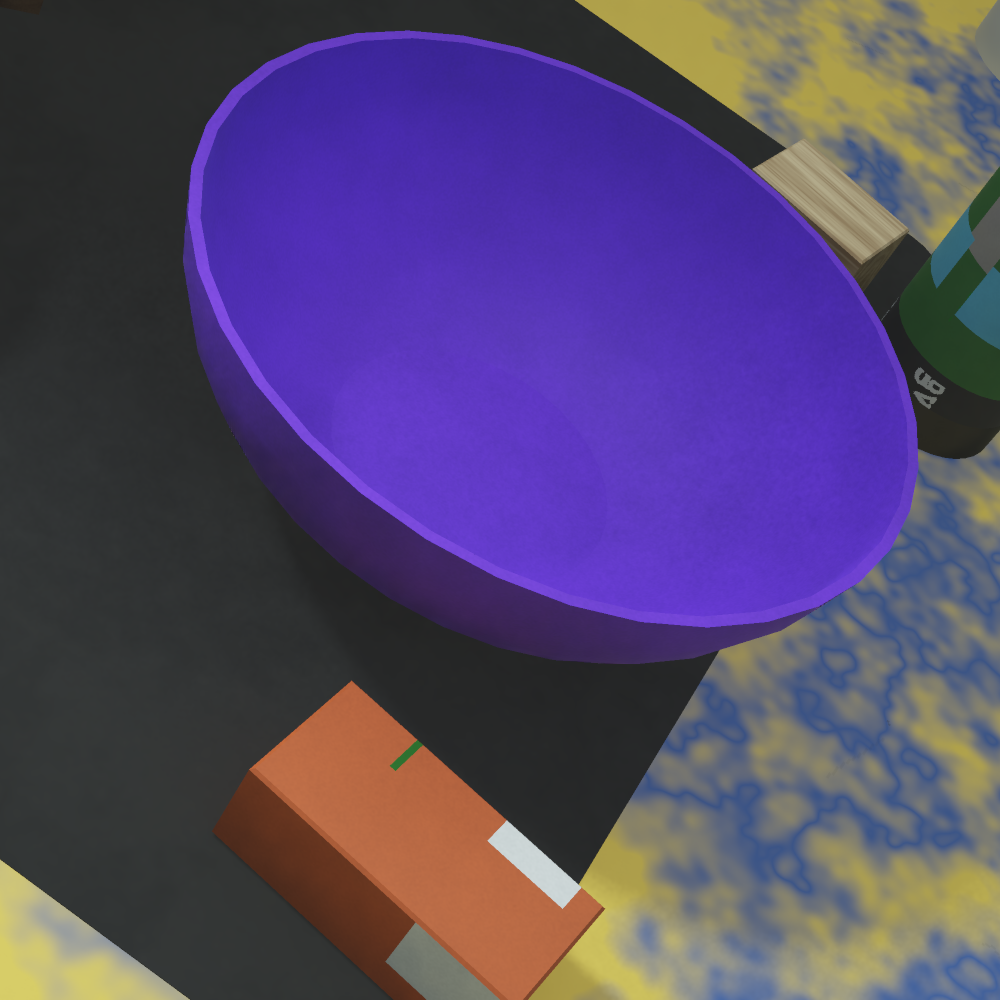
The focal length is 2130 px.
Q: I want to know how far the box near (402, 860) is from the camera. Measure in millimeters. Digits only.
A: 450
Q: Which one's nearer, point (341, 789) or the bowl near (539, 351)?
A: point (341, 789)
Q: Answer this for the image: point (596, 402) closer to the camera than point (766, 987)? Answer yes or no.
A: no
